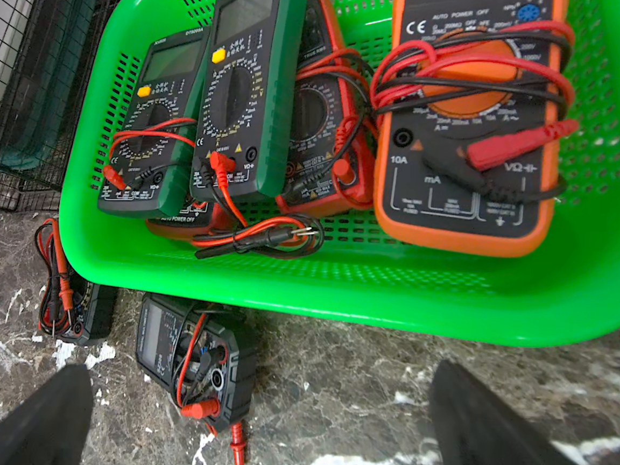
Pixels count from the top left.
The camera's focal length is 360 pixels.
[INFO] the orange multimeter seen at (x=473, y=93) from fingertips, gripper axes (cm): right 10.1 / up 4.5 / forward 11.0
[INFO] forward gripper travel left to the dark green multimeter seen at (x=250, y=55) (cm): 20.3
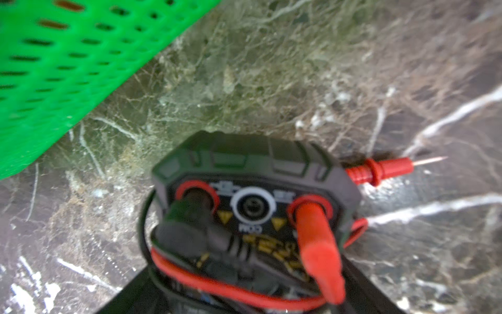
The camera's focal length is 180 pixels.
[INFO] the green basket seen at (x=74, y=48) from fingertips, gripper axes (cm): left 5.6 / up 9.2 / forward 0.1
